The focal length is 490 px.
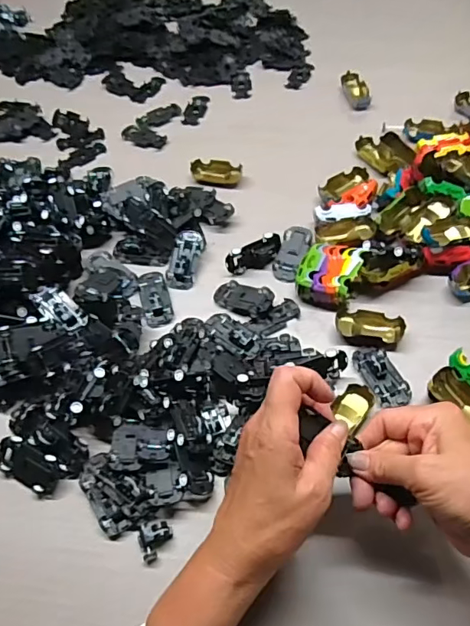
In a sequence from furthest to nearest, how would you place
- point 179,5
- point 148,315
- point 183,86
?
point 179,5 → point 183,86 → point 148,315

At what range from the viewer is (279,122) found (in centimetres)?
70.2

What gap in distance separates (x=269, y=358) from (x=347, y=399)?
81 mm

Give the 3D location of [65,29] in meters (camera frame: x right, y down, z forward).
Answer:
(-0.280, -0.468, 0.851)

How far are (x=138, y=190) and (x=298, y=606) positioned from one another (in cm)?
47.0

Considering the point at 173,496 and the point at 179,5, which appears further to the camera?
the point at 179,5

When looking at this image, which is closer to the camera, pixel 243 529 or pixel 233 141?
pixel 243 529

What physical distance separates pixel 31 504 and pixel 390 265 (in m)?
0.401

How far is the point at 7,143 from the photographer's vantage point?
28.50 inches

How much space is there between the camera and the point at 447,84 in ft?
2.302

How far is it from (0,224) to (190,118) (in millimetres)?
315

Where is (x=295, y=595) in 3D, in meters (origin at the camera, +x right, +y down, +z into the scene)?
(0.044, 0.209, 0.349)

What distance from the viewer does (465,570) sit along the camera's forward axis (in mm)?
346

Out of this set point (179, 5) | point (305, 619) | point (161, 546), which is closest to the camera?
point (305, 619)

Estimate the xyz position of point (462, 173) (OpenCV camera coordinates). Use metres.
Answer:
(0.256, -0.157, 0.551)

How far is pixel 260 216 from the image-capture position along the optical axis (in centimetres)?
58.5

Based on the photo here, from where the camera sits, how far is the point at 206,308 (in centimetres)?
51.5

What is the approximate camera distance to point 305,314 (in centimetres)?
49.4

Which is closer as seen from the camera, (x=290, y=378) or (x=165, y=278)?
(x=290, y=378)

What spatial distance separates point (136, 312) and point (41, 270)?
0.104 metres

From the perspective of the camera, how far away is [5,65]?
2.729 ft

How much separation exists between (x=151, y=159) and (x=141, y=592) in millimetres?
515

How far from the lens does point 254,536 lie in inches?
11.23
